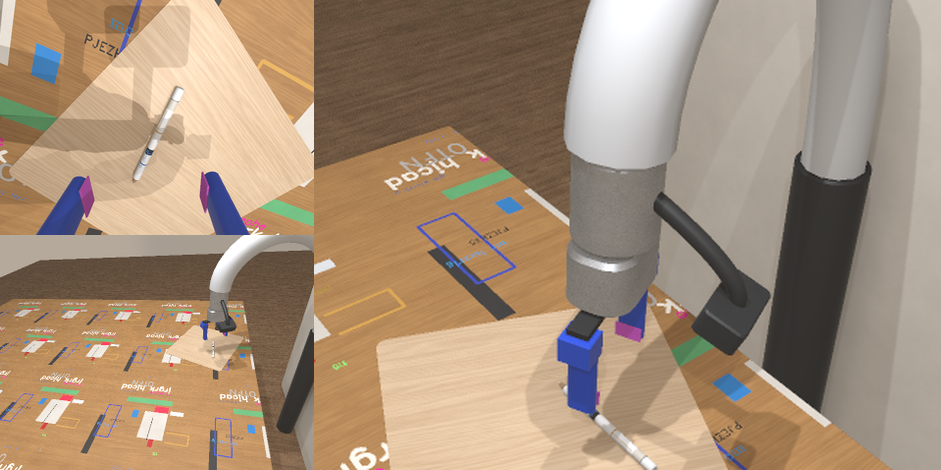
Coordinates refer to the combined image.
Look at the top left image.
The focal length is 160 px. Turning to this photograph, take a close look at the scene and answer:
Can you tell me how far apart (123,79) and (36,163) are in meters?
0.140

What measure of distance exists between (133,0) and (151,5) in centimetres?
1.4

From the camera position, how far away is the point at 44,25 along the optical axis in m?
0.134

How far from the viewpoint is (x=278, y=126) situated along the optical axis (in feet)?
0.564

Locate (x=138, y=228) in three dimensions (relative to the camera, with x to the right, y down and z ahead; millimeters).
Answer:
(-25, 156, 232)

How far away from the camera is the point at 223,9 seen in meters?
0.131

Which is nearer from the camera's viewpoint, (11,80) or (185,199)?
(11,80)

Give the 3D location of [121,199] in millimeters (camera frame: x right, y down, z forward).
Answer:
(-45, 105, 210)

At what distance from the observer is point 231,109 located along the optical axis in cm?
16.4

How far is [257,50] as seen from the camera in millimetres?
144

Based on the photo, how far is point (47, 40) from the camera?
0.138 meters

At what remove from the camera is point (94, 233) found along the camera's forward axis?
0.779 feet

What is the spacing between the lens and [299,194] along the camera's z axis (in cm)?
21.4

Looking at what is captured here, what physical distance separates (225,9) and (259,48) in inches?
1.78

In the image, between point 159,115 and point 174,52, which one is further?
point 159,115

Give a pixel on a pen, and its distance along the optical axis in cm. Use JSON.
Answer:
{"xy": [158, 132], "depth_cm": 16.4}

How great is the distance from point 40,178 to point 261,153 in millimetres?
259

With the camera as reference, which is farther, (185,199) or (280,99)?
(185,199)
